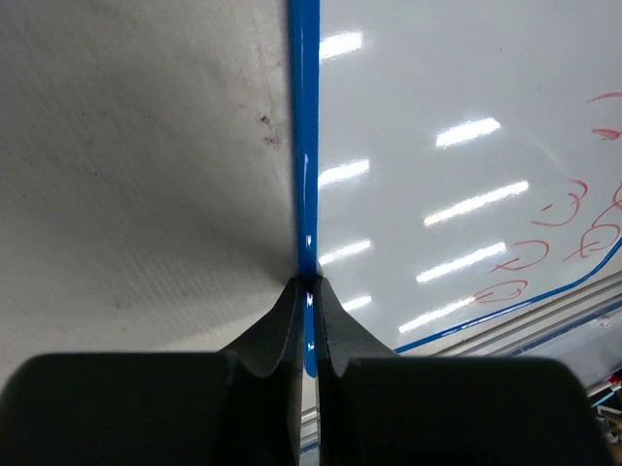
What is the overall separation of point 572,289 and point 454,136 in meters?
0.219

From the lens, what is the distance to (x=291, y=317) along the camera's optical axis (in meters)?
0.101

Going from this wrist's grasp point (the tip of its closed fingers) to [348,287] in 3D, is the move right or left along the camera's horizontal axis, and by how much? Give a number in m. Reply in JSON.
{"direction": "right", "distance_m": 0.021}

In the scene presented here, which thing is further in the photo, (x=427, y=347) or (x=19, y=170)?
(x=427, y=347)

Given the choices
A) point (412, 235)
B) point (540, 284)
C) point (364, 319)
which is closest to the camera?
point (412, 235)

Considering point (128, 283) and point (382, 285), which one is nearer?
point (128, 283)

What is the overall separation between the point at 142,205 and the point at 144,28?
0.046 m

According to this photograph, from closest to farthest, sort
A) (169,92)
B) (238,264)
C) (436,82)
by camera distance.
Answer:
(169,92)
(436,82)
(238,264)

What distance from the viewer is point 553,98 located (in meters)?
0.135

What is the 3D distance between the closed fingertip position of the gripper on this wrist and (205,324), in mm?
41

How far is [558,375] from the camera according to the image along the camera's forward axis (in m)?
0.033

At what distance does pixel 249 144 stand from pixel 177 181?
2.2 cm

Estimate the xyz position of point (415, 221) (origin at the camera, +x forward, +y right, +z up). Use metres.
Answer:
(0.157, 0.045, 0.009)

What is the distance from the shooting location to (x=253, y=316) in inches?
6.29

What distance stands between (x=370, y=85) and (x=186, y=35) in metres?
0.049

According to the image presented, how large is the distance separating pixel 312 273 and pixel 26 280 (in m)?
0.092

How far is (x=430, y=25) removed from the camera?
0.098 meters

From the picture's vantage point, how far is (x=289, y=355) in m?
0.078

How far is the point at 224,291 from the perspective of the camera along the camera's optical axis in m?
0.144

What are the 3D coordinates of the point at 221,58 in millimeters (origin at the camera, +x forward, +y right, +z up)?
(87, -19, 42)

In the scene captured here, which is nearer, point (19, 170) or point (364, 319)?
point (19, 170)

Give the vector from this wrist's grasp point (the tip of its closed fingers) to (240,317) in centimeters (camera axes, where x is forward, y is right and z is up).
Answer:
(0.9, -2.5, -1.3)

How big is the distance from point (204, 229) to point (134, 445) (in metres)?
0.095

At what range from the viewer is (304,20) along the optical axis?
0.285ft

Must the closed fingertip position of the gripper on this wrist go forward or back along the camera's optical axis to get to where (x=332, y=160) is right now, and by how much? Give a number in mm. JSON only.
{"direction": "back", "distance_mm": 31}

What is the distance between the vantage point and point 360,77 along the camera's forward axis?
0.102 meters

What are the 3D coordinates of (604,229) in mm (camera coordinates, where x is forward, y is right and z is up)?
(226, 182, 9)
